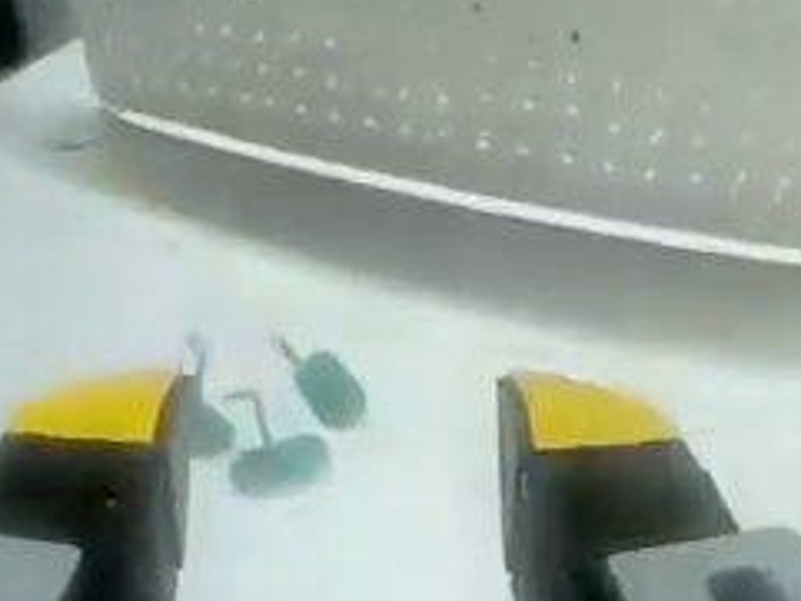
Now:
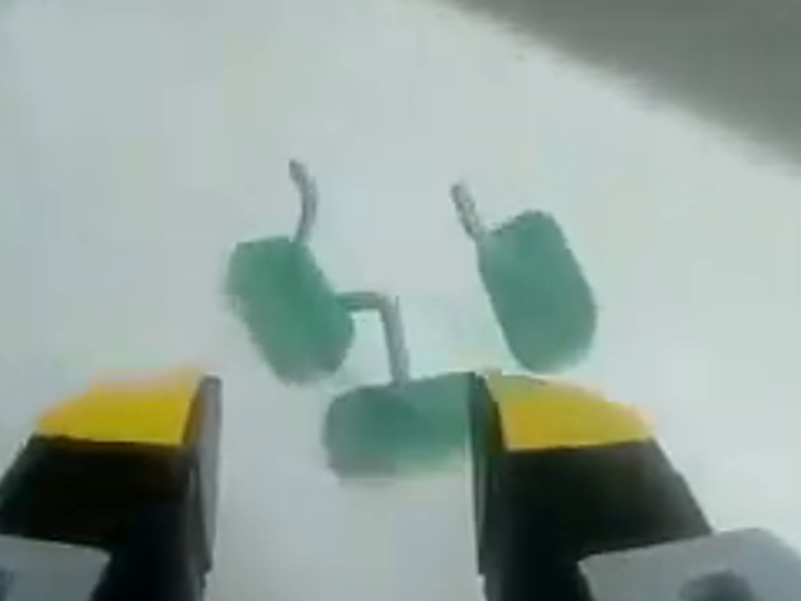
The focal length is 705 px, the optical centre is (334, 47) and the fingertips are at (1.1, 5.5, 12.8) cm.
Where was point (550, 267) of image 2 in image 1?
[338, 381]
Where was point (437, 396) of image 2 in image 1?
[291, 449]
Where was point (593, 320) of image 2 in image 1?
[364, 410]
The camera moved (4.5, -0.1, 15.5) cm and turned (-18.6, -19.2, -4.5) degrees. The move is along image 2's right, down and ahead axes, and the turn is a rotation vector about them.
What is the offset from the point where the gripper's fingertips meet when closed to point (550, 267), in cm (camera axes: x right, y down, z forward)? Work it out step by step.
Same point in image 1: (338, 381)
Lens distortion: too large to triangulate
Depth ≈ 17.1 cm
Right of the camera ≈ 5.6 cm
Down from the camera ≈ 5.7 cm
Offset = (right, down, depth) - fingertips = (5.6, 5.7, 17.1) - (1.1, 5.5, 12.8) = (4.5, 0.2, 4.3) cm
Would closing now pinch that exact spot? no
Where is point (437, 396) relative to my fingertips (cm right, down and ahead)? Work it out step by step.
Same point in image 1: (291, 449)
Lens distortion: too large to triangulate
Depth ≈ 15.8 cm
Right of the camera ≈ 2.5 cm
Down from the camera ≈ 8.7 cm
Offset = (right, down, depth) - fingertips = (2.5, 8.7, 15.8) - (1.1, 5.5, 12.8) = (1.4, 3.2, 3.0) cm
Would closing now pinch that exact spot? no
